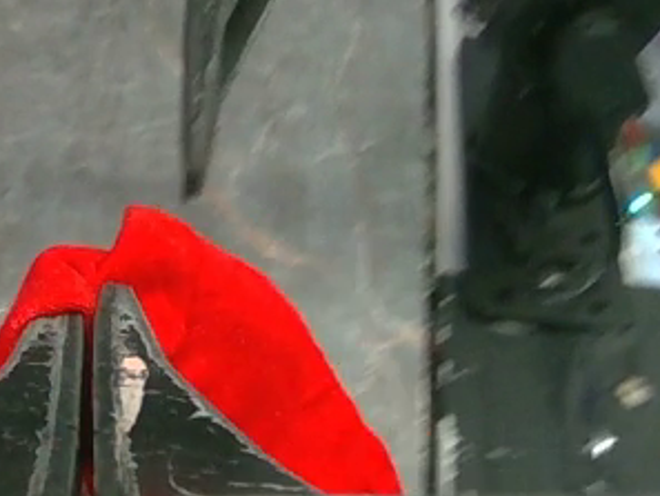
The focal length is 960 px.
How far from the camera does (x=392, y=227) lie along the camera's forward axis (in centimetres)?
49.0

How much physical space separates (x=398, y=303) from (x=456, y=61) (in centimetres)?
17.9

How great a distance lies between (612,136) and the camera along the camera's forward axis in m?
0.465

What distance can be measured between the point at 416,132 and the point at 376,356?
0.484ft

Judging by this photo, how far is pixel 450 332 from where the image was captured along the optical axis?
0.450 m

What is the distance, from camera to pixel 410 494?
402 mm

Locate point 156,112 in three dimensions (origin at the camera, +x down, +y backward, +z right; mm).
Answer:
(-76, -528, -97)

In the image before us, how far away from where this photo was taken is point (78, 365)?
0.351 ft

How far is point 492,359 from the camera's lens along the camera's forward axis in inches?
17.52

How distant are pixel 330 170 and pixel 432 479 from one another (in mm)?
173

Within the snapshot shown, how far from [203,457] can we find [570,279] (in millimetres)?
397

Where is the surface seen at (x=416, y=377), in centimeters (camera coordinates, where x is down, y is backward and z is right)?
(5.5, -43.7, 3.4)

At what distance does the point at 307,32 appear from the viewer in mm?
584

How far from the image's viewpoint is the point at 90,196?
0.482 m

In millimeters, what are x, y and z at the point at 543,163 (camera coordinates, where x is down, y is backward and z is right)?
(-40, -478, 95)

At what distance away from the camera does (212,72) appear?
0.718 feet

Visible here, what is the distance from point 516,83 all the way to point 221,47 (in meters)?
0.242

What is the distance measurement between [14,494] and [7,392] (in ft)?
0.088
